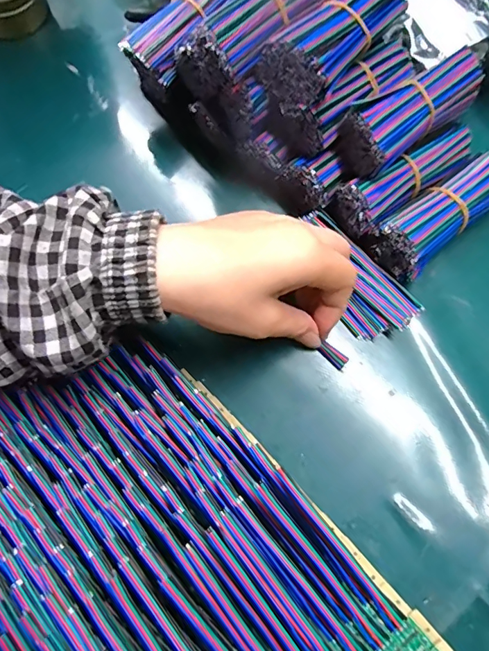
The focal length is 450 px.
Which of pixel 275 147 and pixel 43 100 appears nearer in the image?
pixel 275 147

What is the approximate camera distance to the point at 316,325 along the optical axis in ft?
0.923

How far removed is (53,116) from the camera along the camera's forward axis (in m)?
0.510

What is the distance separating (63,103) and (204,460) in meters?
0.455

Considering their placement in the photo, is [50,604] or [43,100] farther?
[43,100]

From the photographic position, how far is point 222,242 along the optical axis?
0.732 ft

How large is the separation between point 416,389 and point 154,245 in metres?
0.191

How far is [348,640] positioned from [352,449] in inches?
3.89

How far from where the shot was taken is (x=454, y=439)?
10.99 inches

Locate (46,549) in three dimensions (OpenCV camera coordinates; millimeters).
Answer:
(-102, 116, 226)

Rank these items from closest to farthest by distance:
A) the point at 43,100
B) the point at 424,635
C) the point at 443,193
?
the point at 424,635 → the point at 443,193 → the point at 43,100

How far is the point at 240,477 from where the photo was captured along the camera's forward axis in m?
0.237

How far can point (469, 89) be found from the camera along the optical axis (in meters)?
0.300

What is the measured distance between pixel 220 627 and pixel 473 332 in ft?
0.783

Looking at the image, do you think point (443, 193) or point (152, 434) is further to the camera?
point (443, 193)

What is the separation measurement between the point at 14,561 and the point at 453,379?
0.914 feet

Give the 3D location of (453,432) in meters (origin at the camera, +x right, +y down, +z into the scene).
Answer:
(0.130, 0.067, 0.281)

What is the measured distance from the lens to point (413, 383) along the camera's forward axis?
0.958ft

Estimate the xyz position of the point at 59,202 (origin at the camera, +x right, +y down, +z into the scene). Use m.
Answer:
(-0.092, -0.062, 0.222)

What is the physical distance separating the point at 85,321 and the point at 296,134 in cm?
19.8

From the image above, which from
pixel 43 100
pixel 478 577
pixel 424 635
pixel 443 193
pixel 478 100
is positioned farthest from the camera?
pixel 43 100

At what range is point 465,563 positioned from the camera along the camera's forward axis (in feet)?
0.842

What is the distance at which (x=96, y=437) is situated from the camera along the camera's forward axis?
0.830 ft
